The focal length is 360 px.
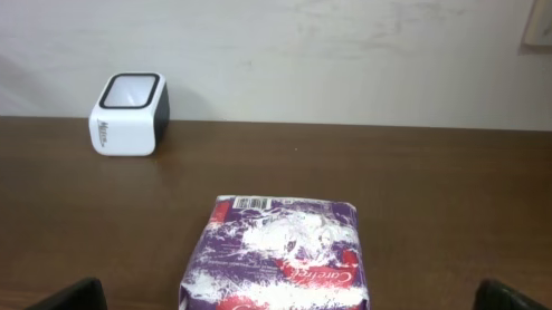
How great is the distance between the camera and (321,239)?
10.80 inches

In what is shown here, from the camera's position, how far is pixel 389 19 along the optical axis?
54.4cm

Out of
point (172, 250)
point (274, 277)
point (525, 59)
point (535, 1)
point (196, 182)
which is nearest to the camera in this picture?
point (274, 277)

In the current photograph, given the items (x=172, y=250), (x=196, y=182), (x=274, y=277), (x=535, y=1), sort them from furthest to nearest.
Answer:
(x=535, y=1) > (x=196, y=182) > (x=172, y=250) > (x=274, y=277)

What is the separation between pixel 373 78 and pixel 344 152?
0.142 meters

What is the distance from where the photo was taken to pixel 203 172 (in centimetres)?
48.9

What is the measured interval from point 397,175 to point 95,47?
0.512 metres

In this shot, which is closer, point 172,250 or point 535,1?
point 172,250

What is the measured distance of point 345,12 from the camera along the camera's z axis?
545mm

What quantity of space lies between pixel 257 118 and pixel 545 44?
0.460 m

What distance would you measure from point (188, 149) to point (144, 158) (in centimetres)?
6.3

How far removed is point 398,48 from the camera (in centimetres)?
56.3

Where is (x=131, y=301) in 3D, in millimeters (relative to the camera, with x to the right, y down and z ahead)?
(-120, 122, 299)

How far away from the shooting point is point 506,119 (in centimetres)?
60.6

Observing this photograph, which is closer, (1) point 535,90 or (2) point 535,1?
(2) point 535,1

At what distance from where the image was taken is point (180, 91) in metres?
0.624

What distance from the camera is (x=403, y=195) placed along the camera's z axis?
43.7cm

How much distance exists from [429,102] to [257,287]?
483 millimetres

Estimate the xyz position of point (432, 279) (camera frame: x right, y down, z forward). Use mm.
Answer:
(141, 112, 318)

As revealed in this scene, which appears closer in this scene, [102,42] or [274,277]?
[274,277]

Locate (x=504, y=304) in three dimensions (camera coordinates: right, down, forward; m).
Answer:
(0.051, 0.034, 0.078)

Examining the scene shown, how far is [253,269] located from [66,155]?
409 mm

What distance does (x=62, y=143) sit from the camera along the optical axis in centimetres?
56.5
